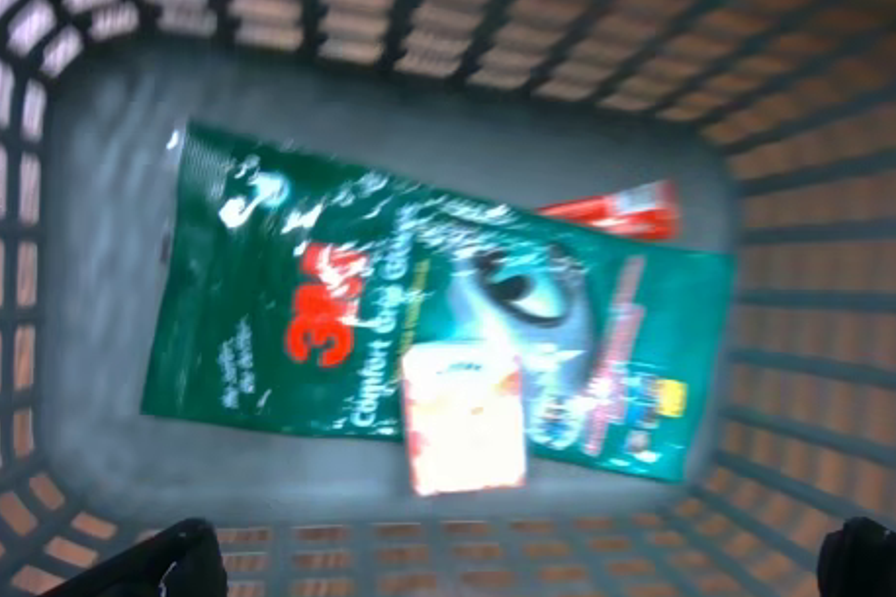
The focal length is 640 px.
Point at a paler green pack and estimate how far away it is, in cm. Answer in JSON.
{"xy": [341, 263], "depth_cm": 30.7}
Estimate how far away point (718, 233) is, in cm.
37.8
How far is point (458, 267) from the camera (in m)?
0.325
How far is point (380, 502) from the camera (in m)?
0.326
